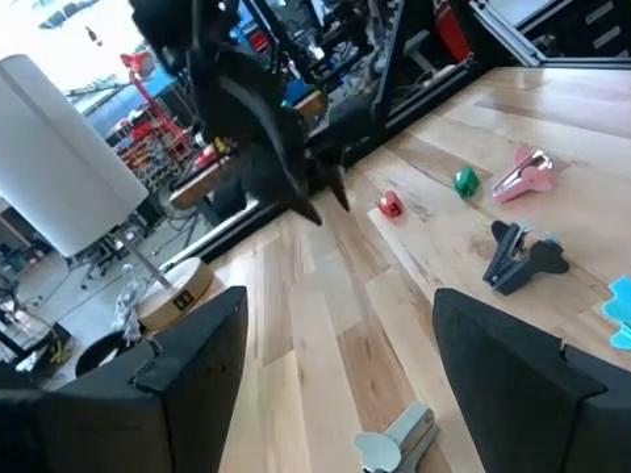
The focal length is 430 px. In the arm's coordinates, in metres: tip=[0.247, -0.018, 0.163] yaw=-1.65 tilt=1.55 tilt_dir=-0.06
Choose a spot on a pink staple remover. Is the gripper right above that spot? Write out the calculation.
Pink staple remover: at (530, 176)
Going straight down, the gripper lands: below the picture
Error right in the picture: about 0.140 m
Error up in the picture: about 0.280 m
Picture right, in the arm's axes = (cos(yaw), sin(yaw)) = (cos(-1.65), sin(-1.65)) = (-0.079, -0.997)
Picture up, in the arm's axes = (-sin(yaw), cos(yaw)) = (0.997, -0.079)
Move = error right * picture right + error up * picture up = 0.140 * (-0.079, -0.997) + 0.280 * (0.997, -0.079) = (0.268, -0.162) m
Goal = tip + move = (0.247, -0.018) + (0.268, -0.162) = (0.515, -0.180) m
Distance to move = sqrt(0.268^2 + (-0.162)^2) = 0.313 m
Lined up (within 0.02 m)? 0.313 >= 0.02, so no
